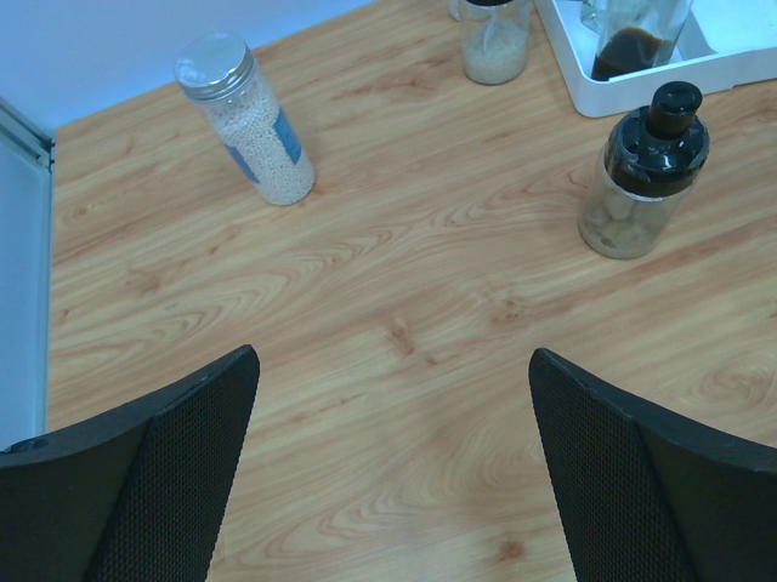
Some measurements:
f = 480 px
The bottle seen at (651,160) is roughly 0.060 metres across.
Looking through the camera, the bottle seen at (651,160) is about 0.286 metres away.
